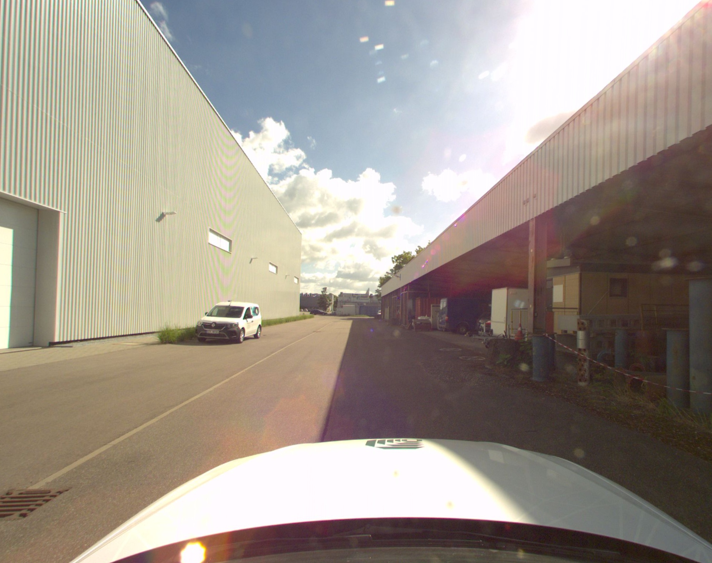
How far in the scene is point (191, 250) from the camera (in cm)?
2175

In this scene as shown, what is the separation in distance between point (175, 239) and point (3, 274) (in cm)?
879

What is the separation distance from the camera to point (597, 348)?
7.16 metres

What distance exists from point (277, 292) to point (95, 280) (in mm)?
30091

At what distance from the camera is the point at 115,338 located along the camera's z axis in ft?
50.1

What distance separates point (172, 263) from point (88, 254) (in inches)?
228

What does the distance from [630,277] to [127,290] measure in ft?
62.1

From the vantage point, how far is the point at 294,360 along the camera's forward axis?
10826 mm

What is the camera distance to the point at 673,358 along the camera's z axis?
4839mm

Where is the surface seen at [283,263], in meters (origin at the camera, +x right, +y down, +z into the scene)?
(-9.37, -2.27, 47.56)

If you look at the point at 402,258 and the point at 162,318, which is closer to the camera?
the point at 162,318

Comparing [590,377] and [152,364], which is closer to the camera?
[590,377]

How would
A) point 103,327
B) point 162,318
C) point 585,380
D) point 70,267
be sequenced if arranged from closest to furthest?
point 585,380, point 70,267, point 103,327, point 162,318

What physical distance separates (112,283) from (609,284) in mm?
17995

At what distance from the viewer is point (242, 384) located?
7559 mm

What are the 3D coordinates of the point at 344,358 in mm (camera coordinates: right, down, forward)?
(-324, 2431, 11008)

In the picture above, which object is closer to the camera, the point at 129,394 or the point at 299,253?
the point at 129,394

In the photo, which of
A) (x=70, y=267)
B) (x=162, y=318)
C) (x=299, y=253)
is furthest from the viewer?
(x=299, y=253)

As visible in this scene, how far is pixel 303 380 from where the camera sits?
767 centimetres

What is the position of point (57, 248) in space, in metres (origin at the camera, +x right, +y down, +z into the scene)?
(-9.67, -1.00, 12.50)

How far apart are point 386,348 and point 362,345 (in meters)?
1.61

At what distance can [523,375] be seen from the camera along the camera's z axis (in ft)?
24.1

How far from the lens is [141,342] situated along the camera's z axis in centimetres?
1459
